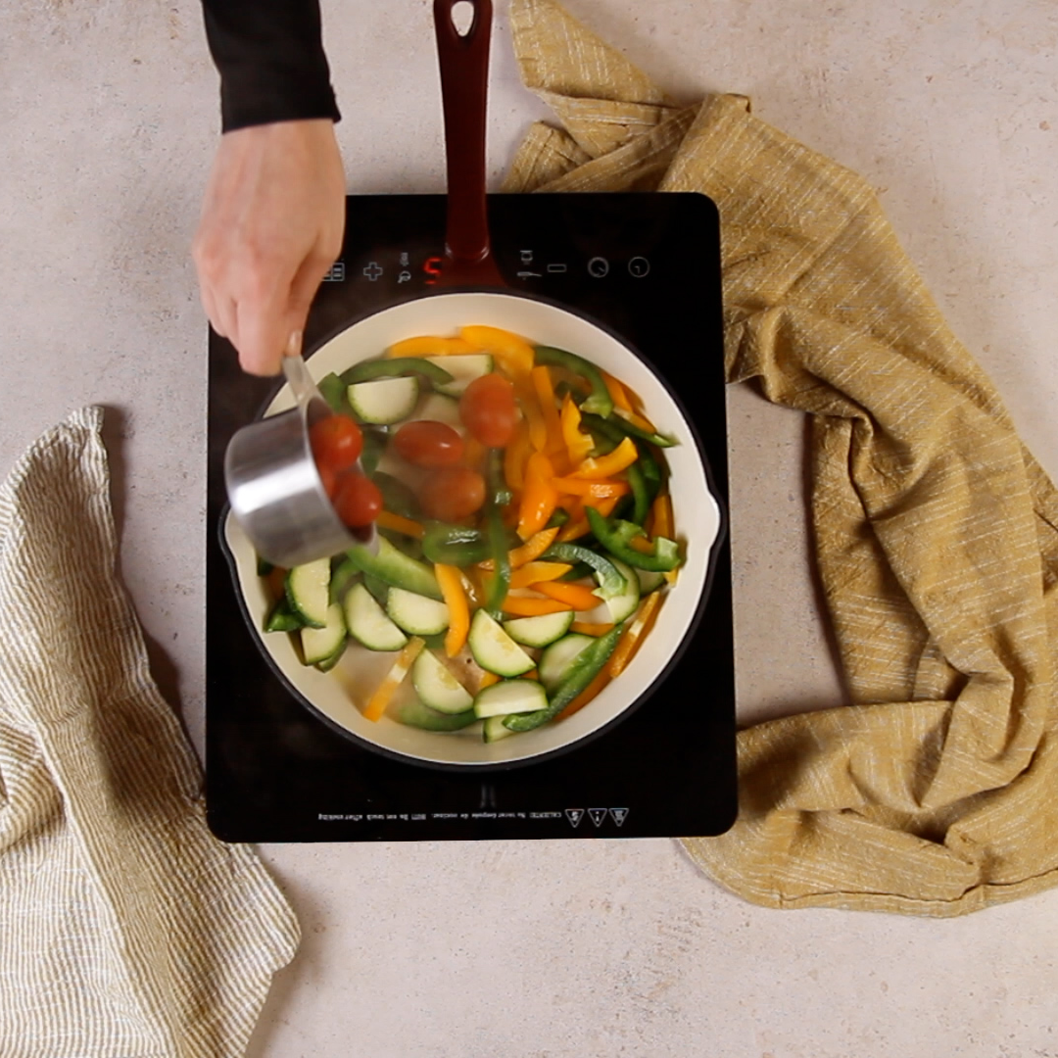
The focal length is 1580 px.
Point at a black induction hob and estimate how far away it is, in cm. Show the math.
Pixel: (630, 753)
Opposite edges: (409, 839), (601, 194)
Apparent size = √((601 - 409)² + (839 - 194)²) = 673 px
Physical size ≈ 36.3 cm
Distance = focal length × physical size / apparent size = 1580 × 36.3 / 673 = 85.2 cm
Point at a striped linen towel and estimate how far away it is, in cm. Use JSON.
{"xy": [37, 839], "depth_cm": 89.6}
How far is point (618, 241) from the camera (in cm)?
87.1
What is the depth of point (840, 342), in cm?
88.3
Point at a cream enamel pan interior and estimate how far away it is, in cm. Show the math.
Pixel: (373, 665)
Opposite edges: (404, 755), (588, 322)
Apparent size = √((588 - 404)² + (755 - 322)²) = 470 px
Physical size ≈ 24.6 cm
Distance = focal length × physical size / apparent size = 1580 × 24.6 / 470 = 82.7 cm
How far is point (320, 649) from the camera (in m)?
0.827
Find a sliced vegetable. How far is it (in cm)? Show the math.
Pixel: (571, 682)
Opposite edges: (511, 729), (622, 631)
Apparent size = √((622 - 511)² + (729 - 631)²) = 148 px
Physical size ≈ 7.8 cm
Distance = focal length × physical size / apparent size = 1580 × 7.8 / 148 = 83.3 cm
